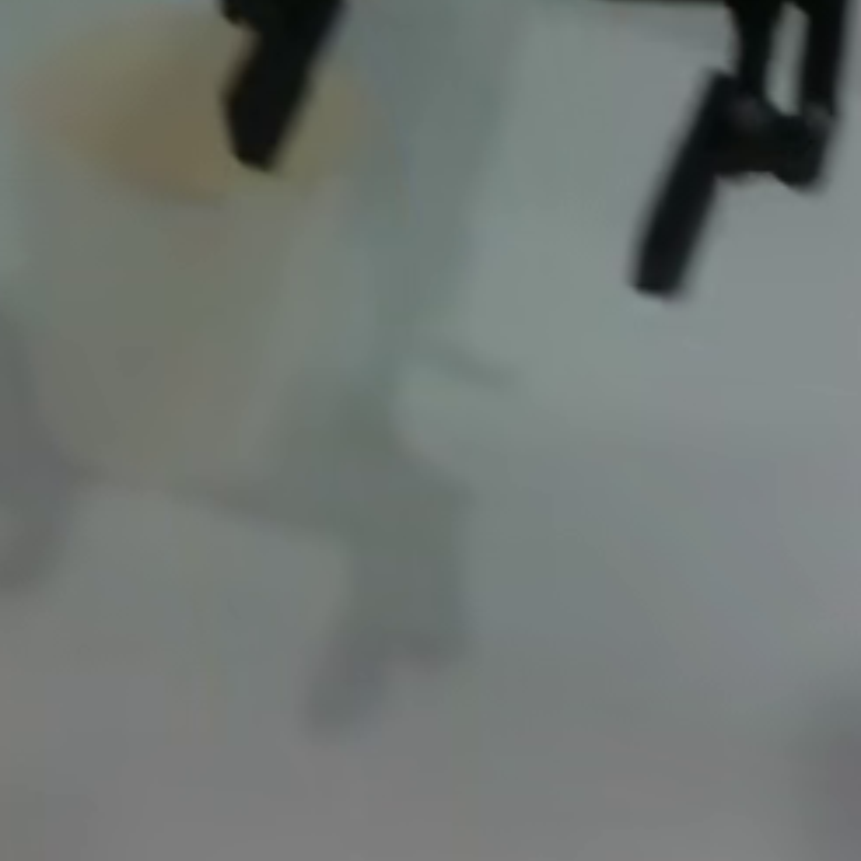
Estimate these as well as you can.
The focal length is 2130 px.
Find the depth of the white paper cup near (180, 299). Give it in centimetres. Reply in plain English.

Approximately 39.9 centimeters.

How wide is the white paper cup near (180, 299), so I know how far to open the claw? Give it in centimetres. Reply in plain English.

Close to 6.1 centimeters.

If you measured the white paper cup near (180, 299) with a tape, what would you get along its longest side? Give it in centimetres. Reply in plain English.

Estimated 9.6 centimeters.

